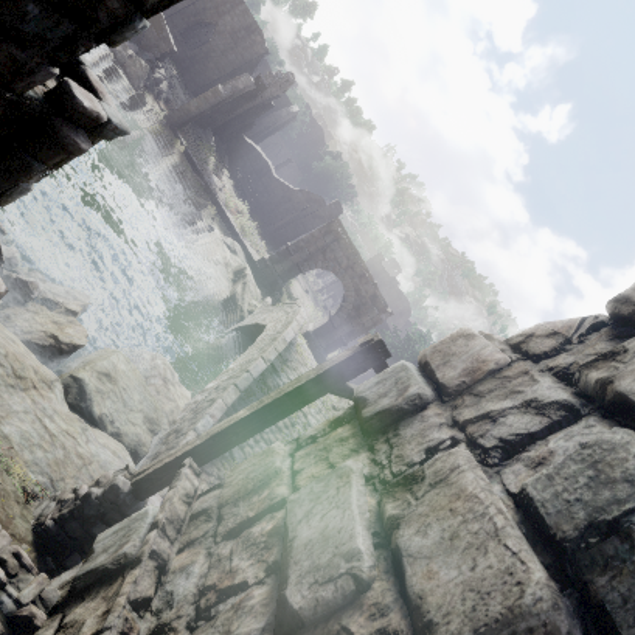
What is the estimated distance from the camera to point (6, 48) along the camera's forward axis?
3.20 meters

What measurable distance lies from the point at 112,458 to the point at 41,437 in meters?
1.59

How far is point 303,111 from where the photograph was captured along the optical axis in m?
74.6

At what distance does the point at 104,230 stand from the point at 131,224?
9.45 ft

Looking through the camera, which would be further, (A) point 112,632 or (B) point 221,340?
(B) point 221,340

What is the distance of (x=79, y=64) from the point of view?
556cm

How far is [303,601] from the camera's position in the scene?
2.42 metres

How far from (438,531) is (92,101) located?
5.06 metres

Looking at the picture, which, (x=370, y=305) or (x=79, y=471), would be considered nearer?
(x=79, y=471)

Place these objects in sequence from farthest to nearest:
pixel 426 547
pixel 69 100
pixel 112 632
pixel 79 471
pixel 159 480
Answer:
pixel 79 471, pixel 159 480, pixel 69 100, pixel 112 632, pixel 426 547

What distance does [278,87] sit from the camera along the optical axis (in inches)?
1395

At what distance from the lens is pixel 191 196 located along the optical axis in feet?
94.9

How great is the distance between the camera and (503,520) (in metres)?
2.15

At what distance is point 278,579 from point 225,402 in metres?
10.6

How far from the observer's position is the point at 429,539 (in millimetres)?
2301

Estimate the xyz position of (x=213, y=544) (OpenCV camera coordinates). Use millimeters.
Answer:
(-681, 1522, 3512)

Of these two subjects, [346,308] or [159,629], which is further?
[346,308]

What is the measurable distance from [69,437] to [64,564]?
2607 millimetres

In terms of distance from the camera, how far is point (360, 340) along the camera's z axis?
20.2ft

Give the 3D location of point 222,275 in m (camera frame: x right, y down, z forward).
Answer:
(-4.84, -2.24, 26.52)

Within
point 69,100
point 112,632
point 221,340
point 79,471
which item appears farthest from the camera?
point 221,340

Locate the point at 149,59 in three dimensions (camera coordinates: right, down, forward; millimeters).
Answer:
(-9951, -15539, 30236)

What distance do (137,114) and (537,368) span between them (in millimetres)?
29524
